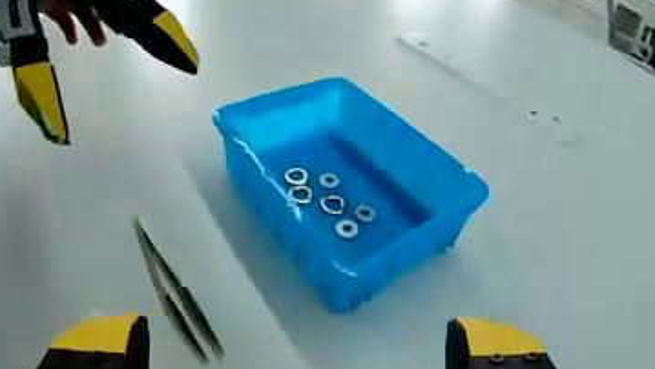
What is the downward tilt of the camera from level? 43°
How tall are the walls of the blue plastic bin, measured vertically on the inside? 5.2 centimetres
